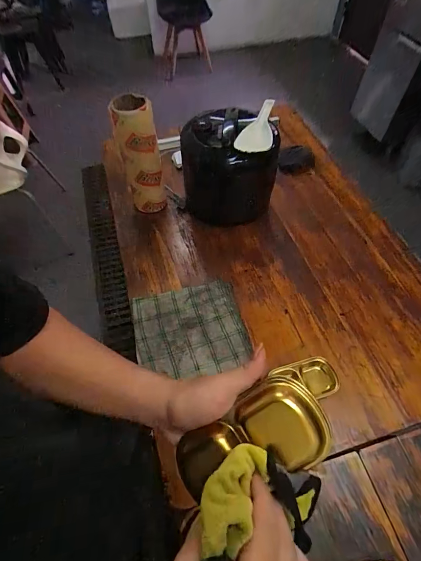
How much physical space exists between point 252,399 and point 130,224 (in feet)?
2.793

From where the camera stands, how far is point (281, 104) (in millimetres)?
1420

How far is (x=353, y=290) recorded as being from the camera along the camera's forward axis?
2.778 ft

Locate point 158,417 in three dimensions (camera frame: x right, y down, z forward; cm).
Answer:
(-5.2, 13.5, 30.7)

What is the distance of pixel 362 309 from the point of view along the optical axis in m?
0.822

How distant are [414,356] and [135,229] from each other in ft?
2.845

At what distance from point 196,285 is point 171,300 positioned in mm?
82

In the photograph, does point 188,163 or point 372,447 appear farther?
point 188,163

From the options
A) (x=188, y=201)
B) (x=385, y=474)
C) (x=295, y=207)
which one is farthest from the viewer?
(x=295, y=207)

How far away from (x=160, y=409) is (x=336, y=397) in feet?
1.696

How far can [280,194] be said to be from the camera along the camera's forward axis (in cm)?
117.4

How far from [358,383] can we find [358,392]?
23mm

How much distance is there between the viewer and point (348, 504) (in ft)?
1.891

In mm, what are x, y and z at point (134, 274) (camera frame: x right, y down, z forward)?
(-215, -16, 882)

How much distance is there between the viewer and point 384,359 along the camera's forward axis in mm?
750

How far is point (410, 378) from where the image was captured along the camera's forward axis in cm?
71.9

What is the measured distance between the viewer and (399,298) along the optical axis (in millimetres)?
834

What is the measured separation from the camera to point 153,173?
0.897 m

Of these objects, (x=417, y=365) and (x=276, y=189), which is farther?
(x=276, y=189)

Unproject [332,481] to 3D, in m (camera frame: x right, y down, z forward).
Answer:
(0.235, 0.388, 0.599)

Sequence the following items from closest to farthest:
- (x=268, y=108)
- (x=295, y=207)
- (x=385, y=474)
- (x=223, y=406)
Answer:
1. (x=223, y=406)
2. (x=385, y=474)
3. (x=268, y=108)
4. (x=295, y=207)

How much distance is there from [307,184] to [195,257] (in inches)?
20.68

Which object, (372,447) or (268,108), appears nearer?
(372,447)
